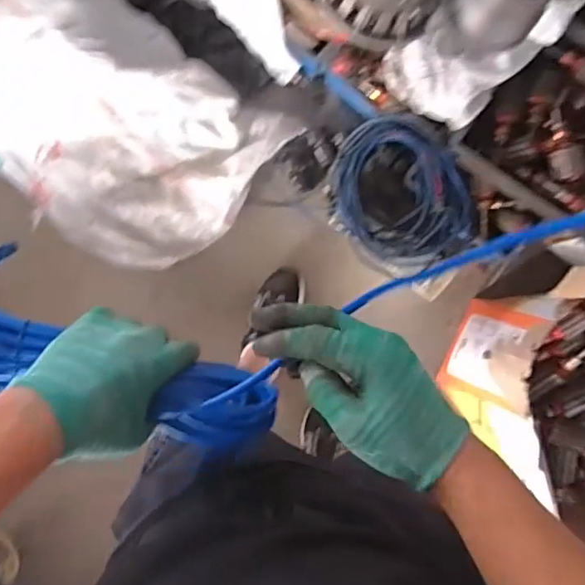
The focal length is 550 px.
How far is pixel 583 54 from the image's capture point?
105.8cm

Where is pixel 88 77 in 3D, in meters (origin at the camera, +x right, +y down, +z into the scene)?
(-0.462, -0.484, 1.155)

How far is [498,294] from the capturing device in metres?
1.410

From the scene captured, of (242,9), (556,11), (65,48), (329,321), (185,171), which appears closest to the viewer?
(329,321)

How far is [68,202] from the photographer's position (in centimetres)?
128.6

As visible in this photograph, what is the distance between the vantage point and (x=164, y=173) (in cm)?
132.4

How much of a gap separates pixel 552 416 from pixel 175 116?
1.050 meters

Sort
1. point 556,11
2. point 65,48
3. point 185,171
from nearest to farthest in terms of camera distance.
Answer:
1. point 556,11
2. point 65,48
3. point 185,171

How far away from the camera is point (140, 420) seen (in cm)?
42.8

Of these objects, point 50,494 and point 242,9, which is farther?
point 50,494

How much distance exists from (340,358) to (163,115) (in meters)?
1.052

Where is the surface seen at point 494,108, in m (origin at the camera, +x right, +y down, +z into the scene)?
(0.394, -0.370, 1.110)

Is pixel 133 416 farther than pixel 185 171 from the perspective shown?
No

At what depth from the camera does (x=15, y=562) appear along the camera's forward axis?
4.484ft

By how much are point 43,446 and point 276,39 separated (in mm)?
1169

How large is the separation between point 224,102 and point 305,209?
1.077 feet

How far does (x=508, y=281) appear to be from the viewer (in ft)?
4.573

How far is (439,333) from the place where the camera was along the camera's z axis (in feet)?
4.475

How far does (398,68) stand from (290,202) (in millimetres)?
397

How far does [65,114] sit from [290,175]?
554 millimetres

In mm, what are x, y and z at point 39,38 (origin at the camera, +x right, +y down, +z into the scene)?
(-565, -565, 1127)

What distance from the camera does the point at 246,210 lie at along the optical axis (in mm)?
1367

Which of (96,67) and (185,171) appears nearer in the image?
(96,67)
